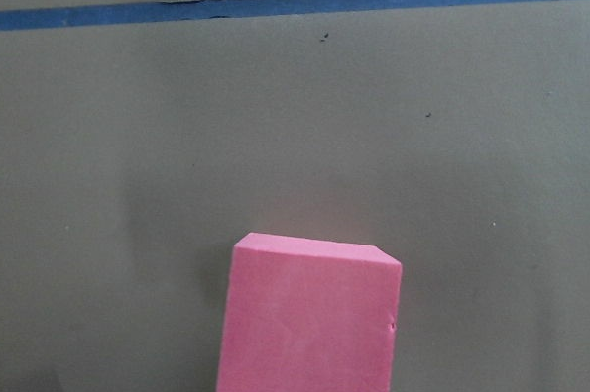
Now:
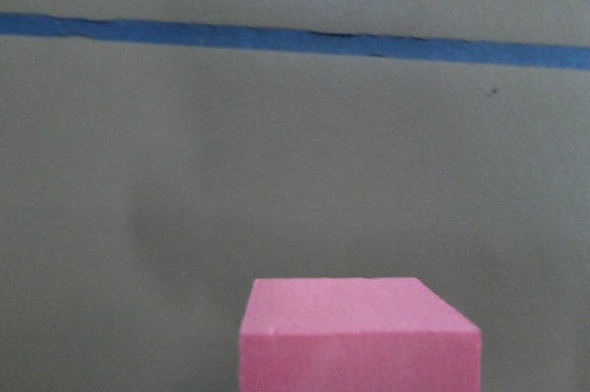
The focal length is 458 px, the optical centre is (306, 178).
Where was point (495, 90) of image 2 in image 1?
[327, 35]
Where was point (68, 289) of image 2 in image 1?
out of view
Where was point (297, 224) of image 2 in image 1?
[169, 172]
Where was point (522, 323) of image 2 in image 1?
[376, 234]
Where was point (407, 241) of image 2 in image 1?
[267, 175]
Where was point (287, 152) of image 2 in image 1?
[152, 111]
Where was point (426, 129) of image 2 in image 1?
[272, 75]
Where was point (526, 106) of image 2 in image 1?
[356, 45]
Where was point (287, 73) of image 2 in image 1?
[144, 41]
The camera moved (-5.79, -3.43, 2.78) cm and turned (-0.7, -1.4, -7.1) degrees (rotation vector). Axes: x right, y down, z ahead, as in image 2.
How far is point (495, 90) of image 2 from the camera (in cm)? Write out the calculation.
In image 1: (327, 35)
Lens distortion: small
With the camera's turn undone = (327, 35) rotated by (0.7, 1.4, 7.1) degrees = (356, 33)
Parallax in x = 356 − 495 = -139 px
Pixels from centre = 356 − 306 = 50 px
Depth = (focal length × move right − pixels from centre × move ahead) ÷ parallax = (458 × (-5.79) − 50 × 2.78) ÷ (-139) = (-2651.82 − 139) ÷ (-139) = -2790.82 ÷ (-139) = 20.1 cm
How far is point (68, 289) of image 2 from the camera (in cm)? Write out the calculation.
In image 1: out of view, so can't triangulate
Depth by eye ≈ 20.2 cm
